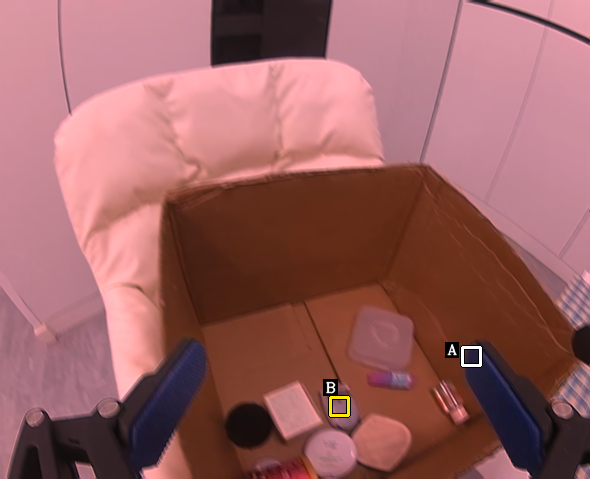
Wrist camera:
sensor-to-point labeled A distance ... 0.092 meters
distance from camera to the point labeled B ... 0.317 meters
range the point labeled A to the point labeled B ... 0.271 meters
